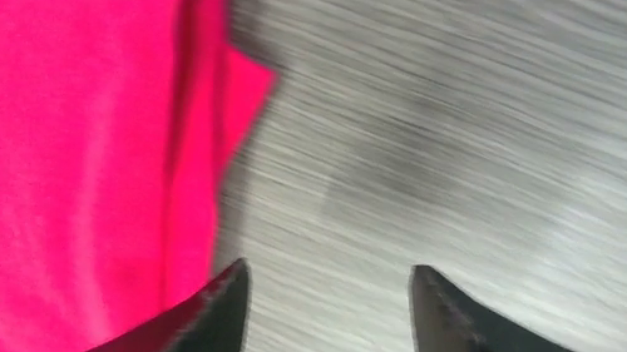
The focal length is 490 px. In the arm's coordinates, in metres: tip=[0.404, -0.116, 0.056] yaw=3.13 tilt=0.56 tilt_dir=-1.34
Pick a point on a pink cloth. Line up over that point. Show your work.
Pink cloth: pixel (102, 102)
Going straight down, the gripper lands at: (349, 231)
Error right in the picture ≈ -0.071 m
Error up in the picture ≈ 0.049 m
Picture right, in the arm's axes = (cos(yaw), sin(yaw)) = (cos(3.13), sin(3.13)) = (-1.000, 0.012)
Picture up, in the arm's axes = (-sin(yaw), cos(yaw)) = (-0.012, -1.000)
Move = error right × picture right + error up × picture up = -0.071 × (-1.000, 0.012) + 0.049 × (-0.012, -1.000) = (0.070, -0.050) m
New position = tip + move = (0.404, -0.116) + (0.070, -0.050) = (0.474, -0.166) m
Length of the move = √(0.070² + (-0.050)²) = 0.086 m
Lined up already (within 0.02 m)? 0.086 ≥ 0.02, so no
